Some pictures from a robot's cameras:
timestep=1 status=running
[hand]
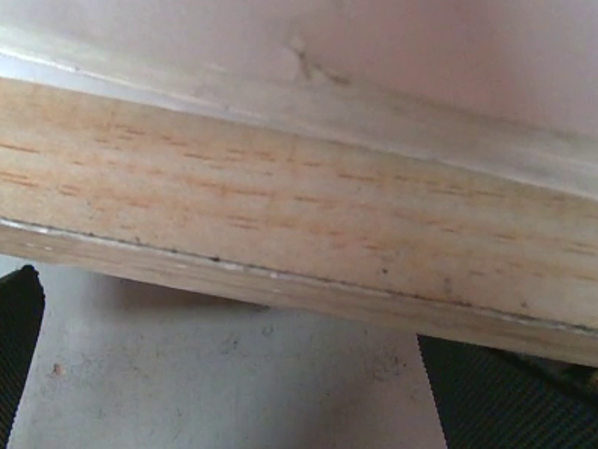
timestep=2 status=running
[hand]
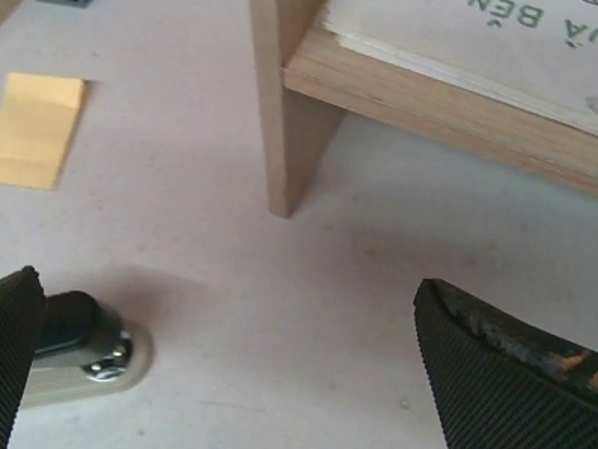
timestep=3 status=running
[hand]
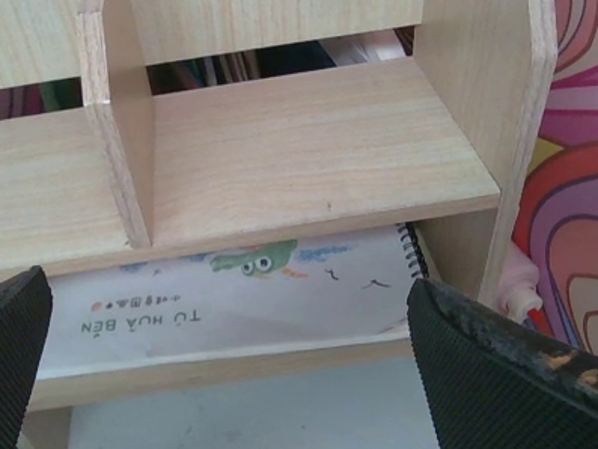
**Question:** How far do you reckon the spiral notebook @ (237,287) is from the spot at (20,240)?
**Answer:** 0.159 m.

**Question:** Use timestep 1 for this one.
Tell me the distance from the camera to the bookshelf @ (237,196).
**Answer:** 0.056 m.

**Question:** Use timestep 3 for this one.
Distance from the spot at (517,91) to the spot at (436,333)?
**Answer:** 0.182 m.

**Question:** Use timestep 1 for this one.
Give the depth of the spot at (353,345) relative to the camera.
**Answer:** 0.179 m.

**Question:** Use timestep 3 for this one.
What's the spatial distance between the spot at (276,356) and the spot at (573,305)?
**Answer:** 0.269 m.

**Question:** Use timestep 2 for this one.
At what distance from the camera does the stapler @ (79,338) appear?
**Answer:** 0.239 m.

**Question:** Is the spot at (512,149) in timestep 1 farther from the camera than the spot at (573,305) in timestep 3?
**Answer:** No.

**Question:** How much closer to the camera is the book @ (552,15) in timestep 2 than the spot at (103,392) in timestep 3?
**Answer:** 0.177 m.

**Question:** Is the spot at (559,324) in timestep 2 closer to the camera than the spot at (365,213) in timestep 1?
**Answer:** No.

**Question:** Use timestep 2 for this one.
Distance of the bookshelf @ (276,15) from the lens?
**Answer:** 0.198 m.

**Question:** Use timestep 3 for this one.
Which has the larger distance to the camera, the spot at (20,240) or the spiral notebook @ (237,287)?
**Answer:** The spiral notebook @ (237,287).

